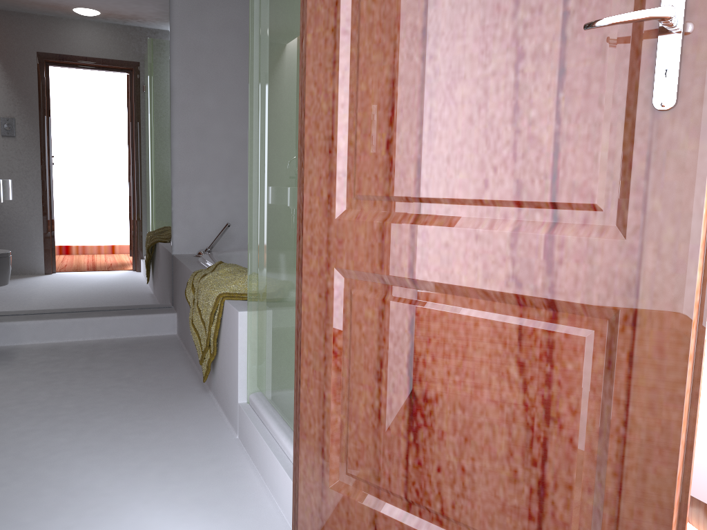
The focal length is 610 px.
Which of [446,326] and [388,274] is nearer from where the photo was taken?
[446,326]

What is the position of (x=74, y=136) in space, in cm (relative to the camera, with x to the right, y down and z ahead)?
(-155, -71, 339)

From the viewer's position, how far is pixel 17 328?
3.26 m

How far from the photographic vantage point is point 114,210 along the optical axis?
352 cm

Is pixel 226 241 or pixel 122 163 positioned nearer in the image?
pixel 122 163

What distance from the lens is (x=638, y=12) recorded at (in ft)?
2.29

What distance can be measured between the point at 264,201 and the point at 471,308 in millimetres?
1175

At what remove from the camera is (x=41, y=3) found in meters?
3.25

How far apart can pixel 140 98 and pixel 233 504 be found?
2.58 meters

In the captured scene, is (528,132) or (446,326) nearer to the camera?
(528,132)

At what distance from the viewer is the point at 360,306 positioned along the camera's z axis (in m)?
1.09

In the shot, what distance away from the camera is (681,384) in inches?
29.4

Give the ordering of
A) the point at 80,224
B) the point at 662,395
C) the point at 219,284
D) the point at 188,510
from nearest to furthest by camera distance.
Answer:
the point at 662,395, the point at 188,510, the point at 219,284, the point at 80,224

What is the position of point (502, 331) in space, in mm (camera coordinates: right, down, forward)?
(221, 99, 907)

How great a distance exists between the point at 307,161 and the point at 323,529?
0.71 meters

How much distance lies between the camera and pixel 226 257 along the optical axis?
358 centimetres

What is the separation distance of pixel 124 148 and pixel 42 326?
1080 millimetres

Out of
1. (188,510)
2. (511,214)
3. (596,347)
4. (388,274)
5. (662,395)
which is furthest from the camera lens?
(188,510)

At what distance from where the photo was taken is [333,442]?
1.16 meters

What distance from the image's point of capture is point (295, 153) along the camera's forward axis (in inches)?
65.8

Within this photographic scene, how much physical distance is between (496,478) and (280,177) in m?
1.14

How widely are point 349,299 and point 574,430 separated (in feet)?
1.46

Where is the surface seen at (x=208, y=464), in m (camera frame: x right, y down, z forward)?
(-0.46, 0.63, 1.94)
